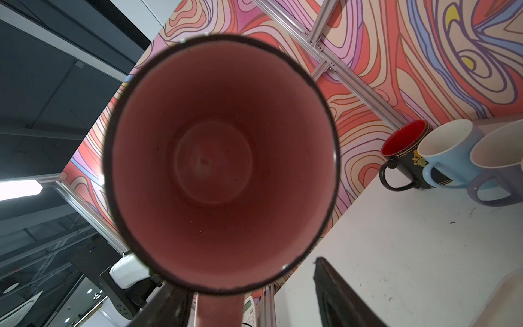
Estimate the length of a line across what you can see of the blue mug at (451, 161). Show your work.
Real size: about 13.5 cm
Edges: (451, 121), (451, 188)
Apparent size = 188 - 121 = 67 px
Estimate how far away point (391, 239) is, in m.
0.411
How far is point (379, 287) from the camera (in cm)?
36.3
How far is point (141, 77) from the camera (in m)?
0.058
